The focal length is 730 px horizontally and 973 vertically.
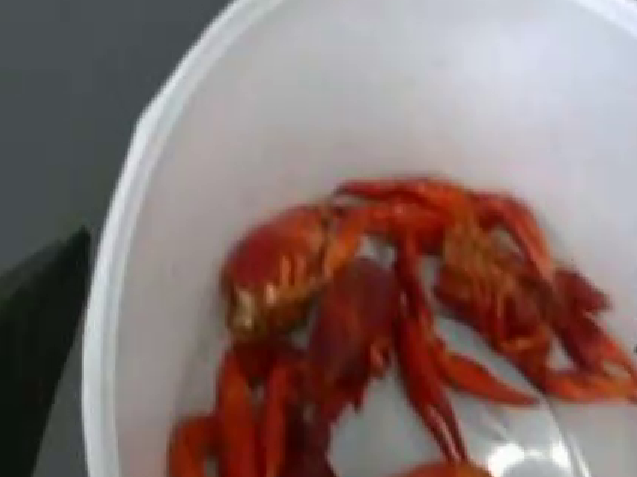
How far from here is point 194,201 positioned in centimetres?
22.7

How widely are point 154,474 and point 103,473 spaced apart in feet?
0.200

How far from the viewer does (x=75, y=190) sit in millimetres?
294

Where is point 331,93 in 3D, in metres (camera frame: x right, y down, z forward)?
(0.005, -0.038, 0.258)

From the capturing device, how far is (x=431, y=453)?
0.848 feet

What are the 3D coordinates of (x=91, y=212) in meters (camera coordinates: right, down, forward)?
(-0.092, -0.008, 0.291)

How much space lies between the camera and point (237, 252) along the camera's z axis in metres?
0.257

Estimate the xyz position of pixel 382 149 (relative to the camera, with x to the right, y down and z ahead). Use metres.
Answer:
(0.024, -0.025, 0.277)

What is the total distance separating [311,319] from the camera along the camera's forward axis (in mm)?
257

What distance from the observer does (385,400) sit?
0.262m

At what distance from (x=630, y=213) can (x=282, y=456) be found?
0.143 meters

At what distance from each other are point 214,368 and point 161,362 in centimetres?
3.0

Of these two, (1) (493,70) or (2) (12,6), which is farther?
(2) (12,6)

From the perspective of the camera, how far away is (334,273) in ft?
0.857

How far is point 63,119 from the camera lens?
12.11 inches

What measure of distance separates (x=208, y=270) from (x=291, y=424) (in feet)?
0.158

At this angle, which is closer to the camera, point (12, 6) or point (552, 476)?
point (552, 476)

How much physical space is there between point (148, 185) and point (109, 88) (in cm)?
13.6

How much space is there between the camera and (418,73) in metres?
0.264

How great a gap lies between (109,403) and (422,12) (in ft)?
0.489

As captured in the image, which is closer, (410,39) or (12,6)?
(410,39)
